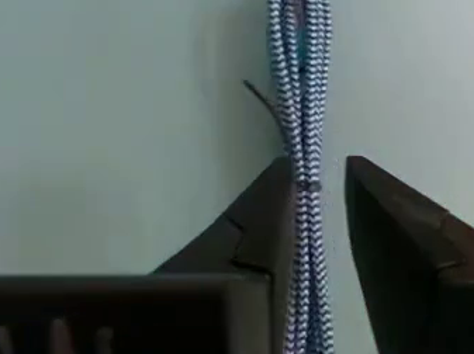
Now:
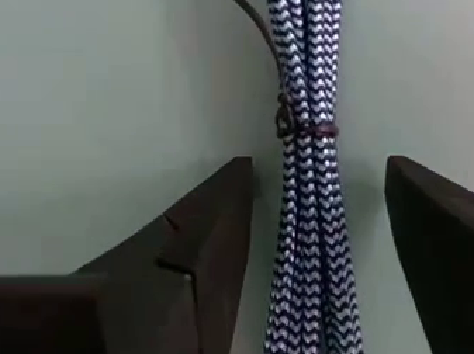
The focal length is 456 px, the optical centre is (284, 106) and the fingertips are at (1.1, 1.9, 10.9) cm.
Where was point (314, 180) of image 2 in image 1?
[307, 220]
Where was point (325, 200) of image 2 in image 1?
[314, 233]
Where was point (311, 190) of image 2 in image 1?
[305, 227]
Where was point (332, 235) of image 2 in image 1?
[317, 257]
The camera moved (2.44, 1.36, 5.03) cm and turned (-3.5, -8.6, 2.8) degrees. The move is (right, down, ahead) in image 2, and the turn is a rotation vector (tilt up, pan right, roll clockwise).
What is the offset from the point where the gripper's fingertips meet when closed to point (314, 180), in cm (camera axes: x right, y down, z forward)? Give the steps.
Match in image 1: (307, 220)
Lens distortion: small
Corrected for the turn = (307, 220) rotated by (3.5, 8.6, -2.8) degrees = (381, 190)
Parallax in x = 381 - 314 = 67 px
Pixels from centre = 381 - 284 = 97 px
Depth = (focal length * move right - pixels from centre * move ahead) / parallax = (456 * 2.44 - 97 * 5.03) / 67 = (1112.64 - 487.91) / 67 = 624.73 / 67 = 9.3 cm
Right of the camera = (x - centre x) * depth / focal length = (314 - 284) * 9.3 / 456 = 0.6 cm
Down from the camera = (y - centre y) * depth / focal length = (180 - 106) * 9.3 / 456 = 1.5 cm
Offset = (right, down, depth) - fingertips = (0.6, 1.5, 9.3) - (1.1, 1.9, 10.9) = (-0.5, -0.4, -1.6) cm
Between the fingers? yes
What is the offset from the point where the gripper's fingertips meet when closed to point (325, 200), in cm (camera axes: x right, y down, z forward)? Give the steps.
Match in image 1: (314, 233)
Lens distortion: small
Corrected for the turn = (314, 233) rotated by (3.5, 8.6, -2.8) degrees = (389, 203)
Parallax in x = 389 - 325 = 64 px
Pixels from centre = 389 - 284 = 105 px
Depth = (focal length * move right - pixels from centre * move ahead) / parallax = (456 * 2.44 - 105 * 5.03) / 64 = (1112.64 - 528.15) / 64 = 584.49 / 64 = 9.1 cm
Right of the camera = (x - centre x) * depth / focal length = (325 - 284) * 9.1 / 456 = 0.8 cm
Down from the camera = (y - centre y) * depth / focal length = (200 - 106) * 9.1 / 456 = 1.9 cm
Offset = (right, down, depth) - fingertips = (0.8, 1.9, 9.1) - (1.1, 1.9, 10.9) = (-0.3, 0.0, -1.8) cm
Between the fingers? yes
